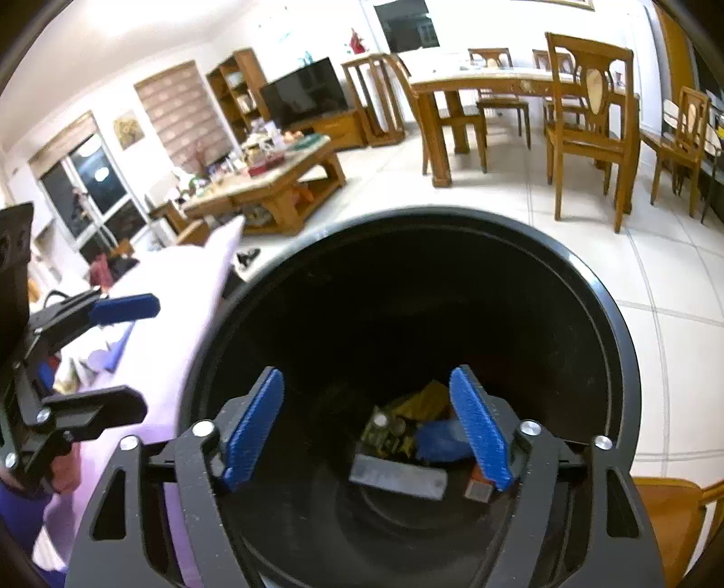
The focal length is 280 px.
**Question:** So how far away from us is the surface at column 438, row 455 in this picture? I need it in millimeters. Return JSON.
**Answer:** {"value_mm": 286}

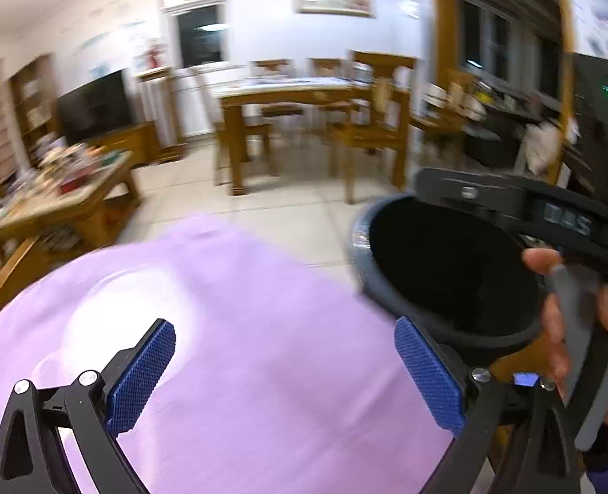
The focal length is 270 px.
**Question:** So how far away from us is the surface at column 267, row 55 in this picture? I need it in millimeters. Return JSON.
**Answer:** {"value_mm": 2656}

